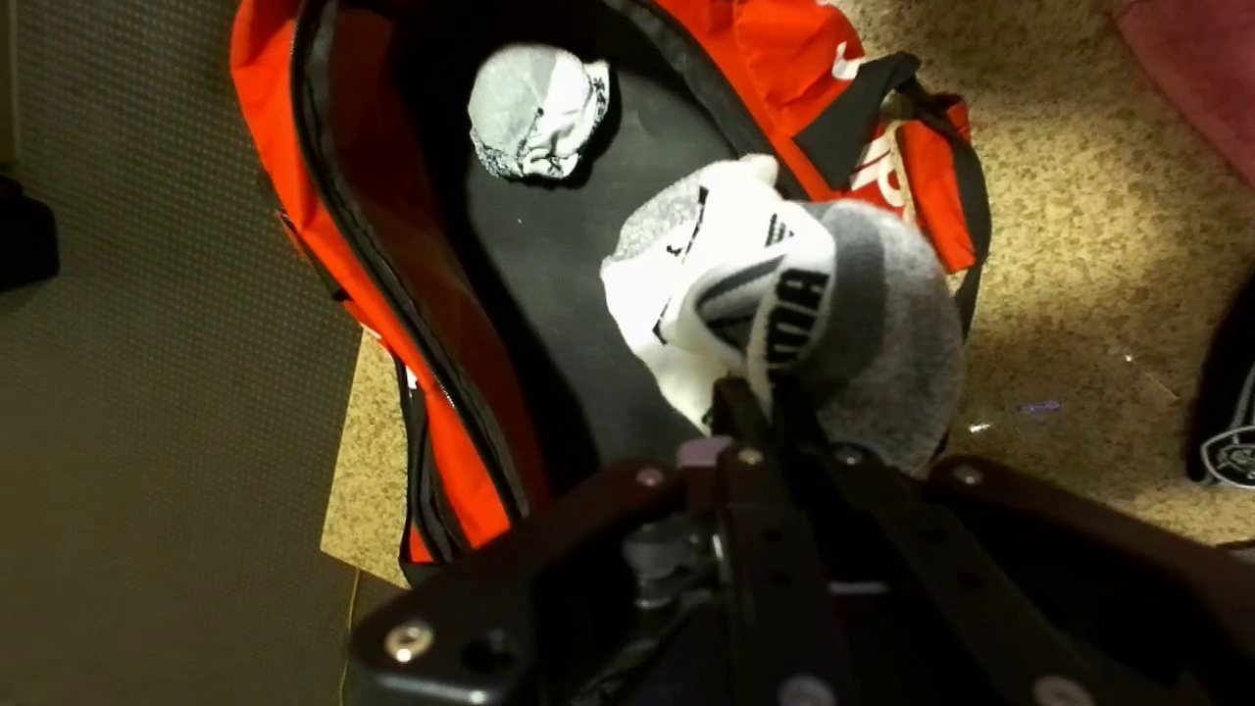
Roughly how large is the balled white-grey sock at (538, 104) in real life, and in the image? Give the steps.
True span: about 8.3 cm
Edges: (522, 178), (551, 45)
Span in pixels = sqrt((551 - 522)^2 + (178 - 45)^2) = 136 px
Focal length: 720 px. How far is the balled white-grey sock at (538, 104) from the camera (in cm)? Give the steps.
Depth = focal length * true span / span in pixels = 720 * 8.3 / 136 = 43.9 cm
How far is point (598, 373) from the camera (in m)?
0.559
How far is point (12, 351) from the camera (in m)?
1.952
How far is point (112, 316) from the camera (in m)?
1.842
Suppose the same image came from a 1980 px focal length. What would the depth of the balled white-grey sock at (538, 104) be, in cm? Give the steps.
Depth = focal length * true span / span in pixels = 1980 * 8.3 / 136 = 120.8 cm
